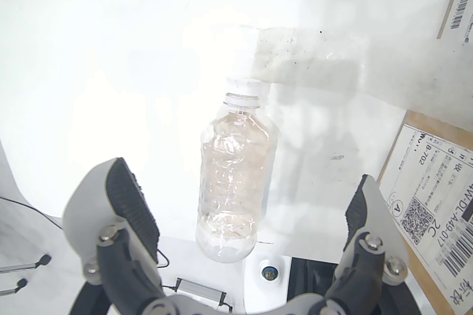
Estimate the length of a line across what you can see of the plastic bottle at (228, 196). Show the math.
Physical size ~ 17.5 cm
Endpoints: (217, 262), (250, 79)
Size in pixels = sqrt((250 - 217)**2 + (262 - 79)**2) = 186 px
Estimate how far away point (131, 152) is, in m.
0.265
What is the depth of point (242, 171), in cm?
19.7
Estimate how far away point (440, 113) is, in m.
0.175
